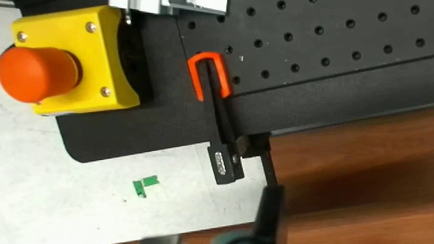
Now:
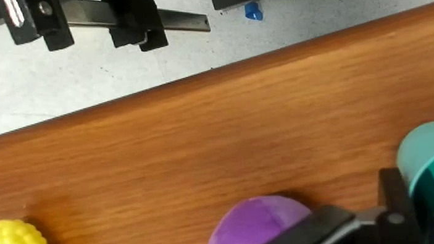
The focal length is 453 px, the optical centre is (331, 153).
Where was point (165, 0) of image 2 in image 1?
hidden
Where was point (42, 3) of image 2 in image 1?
[234, 156]
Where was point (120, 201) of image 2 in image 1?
out of view
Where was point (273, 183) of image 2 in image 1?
out of view
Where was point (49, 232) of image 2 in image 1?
out of view
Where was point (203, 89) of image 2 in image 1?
[343, 225]
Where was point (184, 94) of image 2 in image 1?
[330, 226]
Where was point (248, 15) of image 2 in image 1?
hidden
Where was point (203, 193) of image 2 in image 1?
out of view
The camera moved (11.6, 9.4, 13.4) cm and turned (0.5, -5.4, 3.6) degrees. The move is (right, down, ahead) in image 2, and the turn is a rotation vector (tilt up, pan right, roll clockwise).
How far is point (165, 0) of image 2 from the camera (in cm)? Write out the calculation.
In image 1: hidden, so can't triangulate
Depth by eye: about 105.6 cm
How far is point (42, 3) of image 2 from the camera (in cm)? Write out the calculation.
In image 1: (234, 156)
Lens distortion: small
With the camera's turn undone = (234, 156) rotated by (-0.5, 5.4, -3.6) degrees = (278, 165)
Disparity in x = 278 - 42 = 236 px
Pixels from centre = 278 - 331 = -53 px
Depth = (focal length * move right - pixels from centre * move ahead) / disparity = (453 * 11.6 - (-53) * 13.4) / 236 = (5254.8 - (-710.2)) / 236 = 5965 / 236 = 25.3 cm
